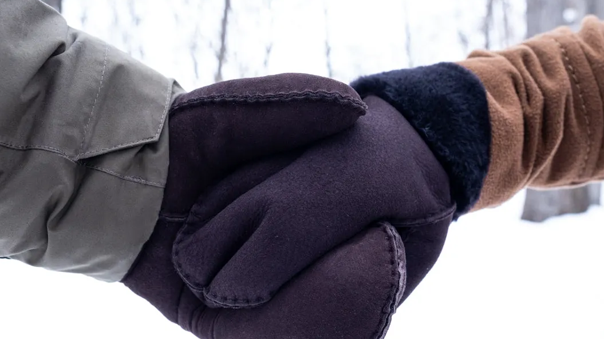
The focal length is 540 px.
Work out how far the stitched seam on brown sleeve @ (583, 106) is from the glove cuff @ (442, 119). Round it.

13 cm

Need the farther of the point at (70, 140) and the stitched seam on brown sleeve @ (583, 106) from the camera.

The stitched seam on brown sleeve @ (583, 106)

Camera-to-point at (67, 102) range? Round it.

33 cm

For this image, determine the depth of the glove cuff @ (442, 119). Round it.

40 cm

